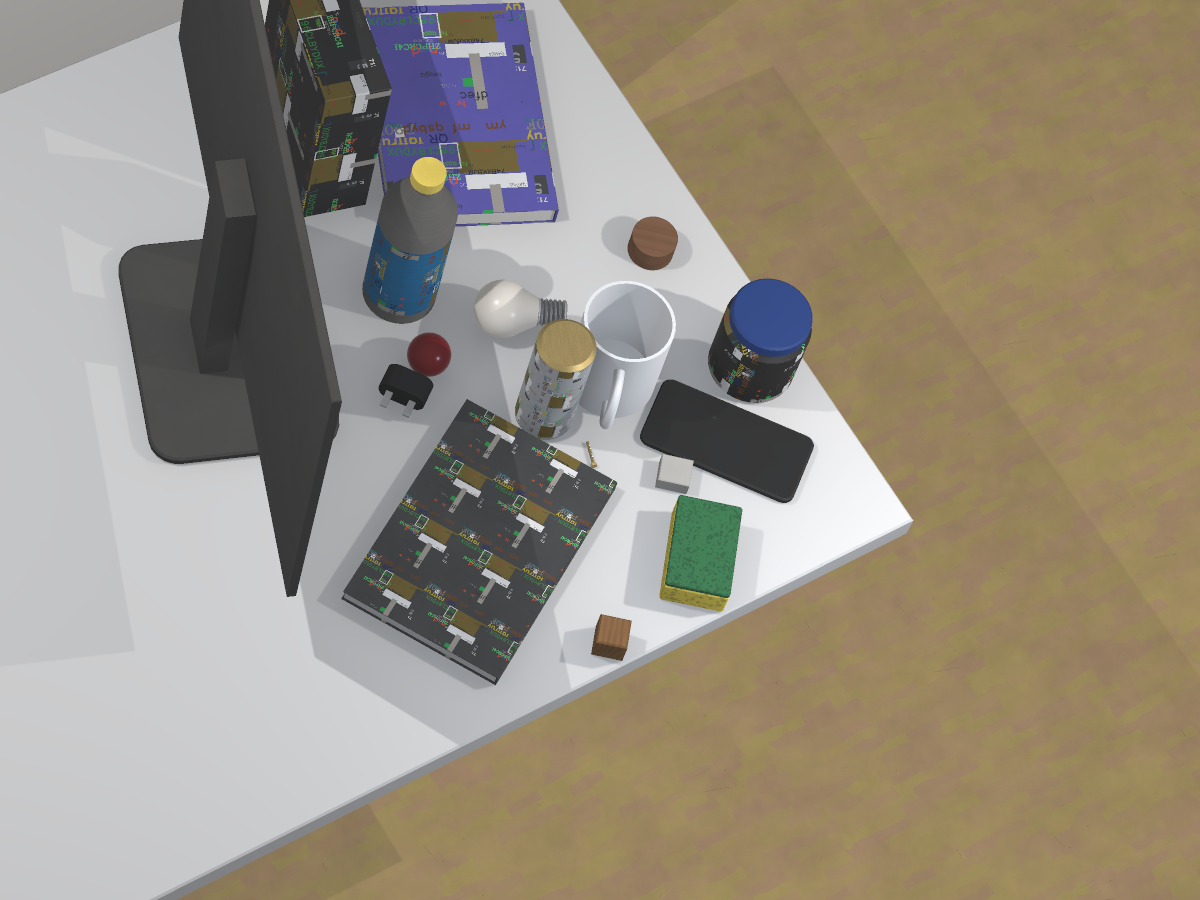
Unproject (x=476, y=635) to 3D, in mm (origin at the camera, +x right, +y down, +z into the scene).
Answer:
(-107, 160, 3397)

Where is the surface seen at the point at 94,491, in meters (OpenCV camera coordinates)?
(-0.440, 0.036, 3.415)

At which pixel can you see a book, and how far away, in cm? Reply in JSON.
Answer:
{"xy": [466, 108], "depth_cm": 363.6}

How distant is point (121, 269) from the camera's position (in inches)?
138.19

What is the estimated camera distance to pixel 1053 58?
4875 mm

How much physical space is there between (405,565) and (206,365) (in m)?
0.25

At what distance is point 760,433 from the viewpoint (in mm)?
3546

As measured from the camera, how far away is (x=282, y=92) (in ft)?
11.61

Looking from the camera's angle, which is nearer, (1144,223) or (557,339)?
(557,339)

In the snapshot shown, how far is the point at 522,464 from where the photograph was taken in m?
3.48

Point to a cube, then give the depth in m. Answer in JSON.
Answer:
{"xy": [611, 637], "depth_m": 3.403}

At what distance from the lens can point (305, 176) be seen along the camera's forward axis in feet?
11.56

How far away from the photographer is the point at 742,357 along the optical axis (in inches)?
137.85

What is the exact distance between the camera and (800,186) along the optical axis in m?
4.72

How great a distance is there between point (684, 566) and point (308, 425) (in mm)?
457

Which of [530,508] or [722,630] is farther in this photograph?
[722,630]

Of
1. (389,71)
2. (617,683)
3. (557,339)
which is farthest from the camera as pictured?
(617,683)

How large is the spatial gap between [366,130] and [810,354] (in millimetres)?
1241

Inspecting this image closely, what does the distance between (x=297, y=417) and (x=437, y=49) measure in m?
0.61
